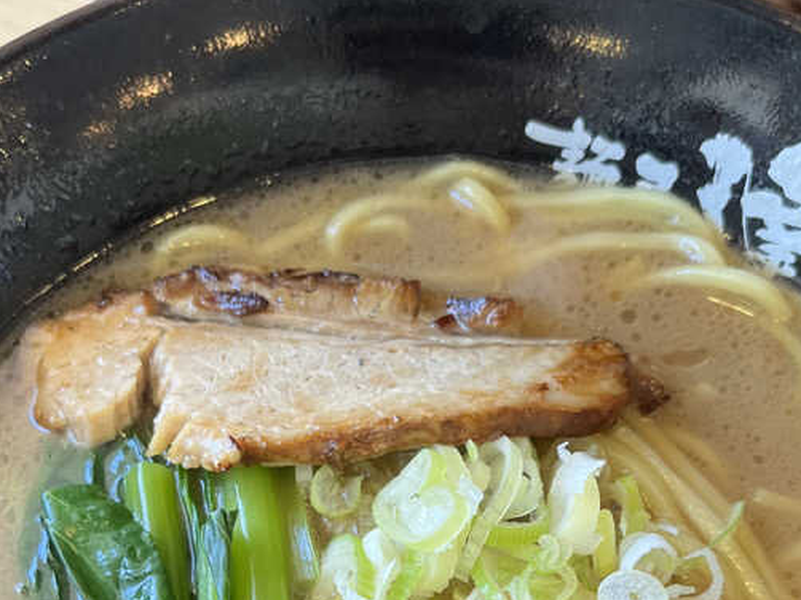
The sliced chashu pork @ [313, 372] has a depth from the camera of 31.6 centimeters.
The range from the camera to the spot at [551, 302] is 33.4 centimeters.
The spot at [370, 281] sits 32.8 centimeters from the camera.
The camera sees the spot at [790, 556] at a depth of 30.8 centimeters.
In camera coordinates, the spot at [288, 90] has a depth of 32.6 centimeters.
